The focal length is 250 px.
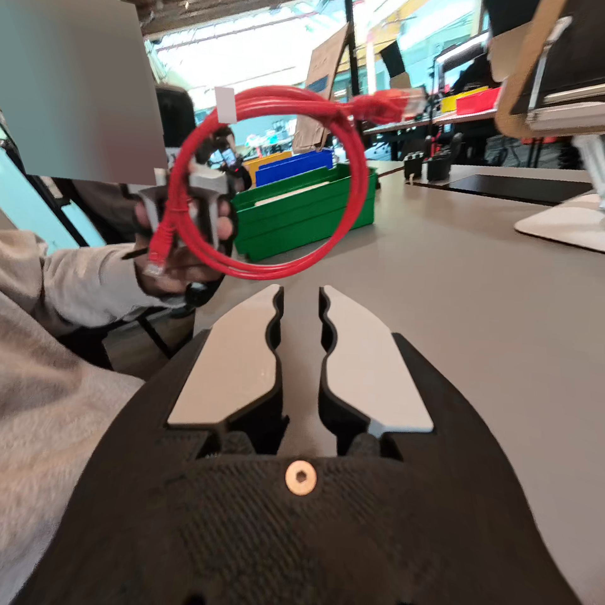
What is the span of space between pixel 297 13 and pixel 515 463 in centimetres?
737.1

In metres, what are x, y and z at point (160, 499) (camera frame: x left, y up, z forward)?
(0.026, -0.036, 0.047)

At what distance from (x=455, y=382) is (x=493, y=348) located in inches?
2.03

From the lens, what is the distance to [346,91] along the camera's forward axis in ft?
13.605

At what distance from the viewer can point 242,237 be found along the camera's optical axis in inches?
18.39

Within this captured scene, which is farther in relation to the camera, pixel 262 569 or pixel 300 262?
pixel 300 262

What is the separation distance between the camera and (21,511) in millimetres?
148

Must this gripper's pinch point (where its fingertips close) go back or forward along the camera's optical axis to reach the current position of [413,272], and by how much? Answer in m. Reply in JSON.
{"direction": "forward", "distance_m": 0.200}

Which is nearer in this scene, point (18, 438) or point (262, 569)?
point (262, 569)

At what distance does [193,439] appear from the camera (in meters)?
0.060

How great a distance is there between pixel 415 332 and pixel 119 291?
1.147 feet

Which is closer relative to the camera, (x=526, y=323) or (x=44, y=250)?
(x=526, y=323)

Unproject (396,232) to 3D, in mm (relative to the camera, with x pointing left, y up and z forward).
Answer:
(-171, 128, 462)

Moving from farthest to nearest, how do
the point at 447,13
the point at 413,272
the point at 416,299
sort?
the point at 447,13 → the point at 413,272 → the point at 416,299

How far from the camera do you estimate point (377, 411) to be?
0.068 meters

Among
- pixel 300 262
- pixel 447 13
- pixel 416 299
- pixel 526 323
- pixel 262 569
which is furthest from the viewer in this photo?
pixel 447 13

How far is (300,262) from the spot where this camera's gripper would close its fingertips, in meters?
0.034

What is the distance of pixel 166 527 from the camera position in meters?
0.044

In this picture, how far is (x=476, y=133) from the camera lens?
176.2 cm

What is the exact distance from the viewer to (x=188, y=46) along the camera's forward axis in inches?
193.36

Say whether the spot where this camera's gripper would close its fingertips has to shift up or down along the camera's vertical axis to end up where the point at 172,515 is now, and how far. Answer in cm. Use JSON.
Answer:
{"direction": "down", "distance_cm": 4.5}

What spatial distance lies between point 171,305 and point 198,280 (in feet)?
0.296

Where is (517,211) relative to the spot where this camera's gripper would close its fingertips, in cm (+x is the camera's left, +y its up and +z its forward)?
(-34.8, 13.9, 26.4)

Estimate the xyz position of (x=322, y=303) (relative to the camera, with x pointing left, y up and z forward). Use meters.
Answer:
(-0.010, 0.000, 0.123)

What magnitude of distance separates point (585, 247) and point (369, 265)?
24.8 centimetres

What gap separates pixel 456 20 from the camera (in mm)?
4844

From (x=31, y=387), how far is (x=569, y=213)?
657mm
